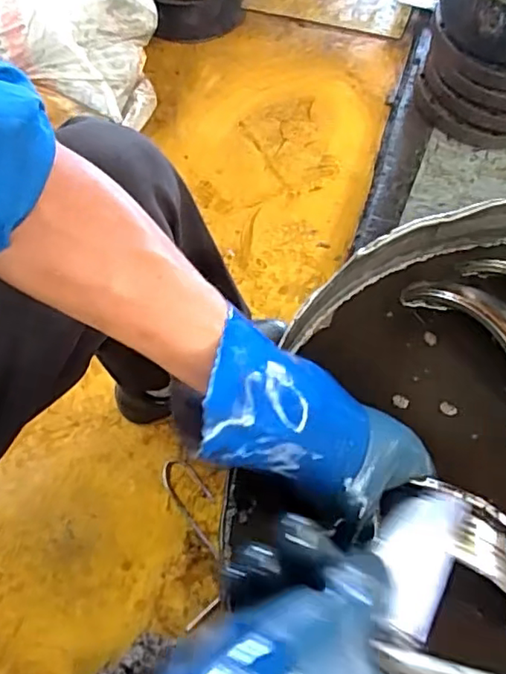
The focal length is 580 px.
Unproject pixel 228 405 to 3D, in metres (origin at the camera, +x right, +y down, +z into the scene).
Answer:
(-0.015, 0.036, 0.339)

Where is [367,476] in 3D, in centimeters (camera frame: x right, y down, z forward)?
(7.1, 8.4, 38.6)

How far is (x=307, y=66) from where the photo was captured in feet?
3.90

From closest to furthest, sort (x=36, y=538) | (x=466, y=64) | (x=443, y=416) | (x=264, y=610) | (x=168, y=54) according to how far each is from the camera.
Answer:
(x=264, y=610) < (x=443, y=416) < (x=36, y=538) < (x=466, y=64) < (x=168, y=54)

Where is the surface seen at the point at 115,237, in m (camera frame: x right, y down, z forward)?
(-0.084, -0.062, 0.347)

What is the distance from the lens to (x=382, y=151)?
3.500 feet

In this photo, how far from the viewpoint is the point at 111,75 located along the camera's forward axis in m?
1.05

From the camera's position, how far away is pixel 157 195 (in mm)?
436

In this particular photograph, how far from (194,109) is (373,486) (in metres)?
0.97

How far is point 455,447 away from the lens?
19.78 inches

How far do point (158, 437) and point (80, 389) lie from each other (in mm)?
140

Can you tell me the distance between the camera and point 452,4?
89.9cm

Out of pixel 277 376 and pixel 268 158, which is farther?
pixel 268 158

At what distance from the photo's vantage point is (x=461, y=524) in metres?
0.41

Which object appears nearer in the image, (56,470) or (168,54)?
(56,470)

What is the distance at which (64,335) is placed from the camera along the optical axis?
45.0cm

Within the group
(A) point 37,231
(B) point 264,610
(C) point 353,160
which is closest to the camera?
(B) point 264,610

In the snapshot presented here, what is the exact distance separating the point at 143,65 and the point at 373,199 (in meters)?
0.56

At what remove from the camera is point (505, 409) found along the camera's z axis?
0.52 meters

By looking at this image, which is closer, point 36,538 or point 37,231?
point 37,231

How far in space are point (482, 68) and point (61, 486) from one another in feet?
3.06

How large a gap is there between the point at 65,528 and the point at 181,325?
0.57 m

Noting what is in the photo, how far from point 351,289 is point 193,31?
99.3 cm
